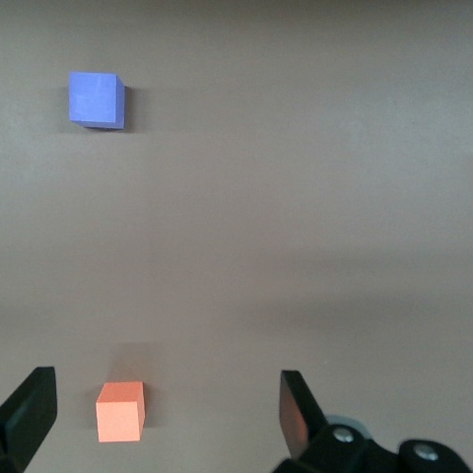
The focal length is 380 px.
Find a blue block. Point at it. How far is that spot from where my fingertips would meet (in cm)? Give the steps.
Where the fingertips would meet: at (171, 376), depth ≈ 16.4 cm
Blue block: at (97, 93), depth ≈ 47.9 cm
Forward = object depth − fingertip depth = 47.9 − 16.4 = 31.5 cm
Right of the fingertips ≈ -11.5 cm
Down from the fingertips ≈ -24.3 cm
Total distance = √(forward² + right² + down²) = √(31.5² + (-11.5)² + (-24.3)²) = 41.4 cm
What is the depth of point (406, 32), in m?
0.531
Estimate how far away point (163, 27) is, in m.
0.524
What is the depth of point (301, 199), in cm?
56.4
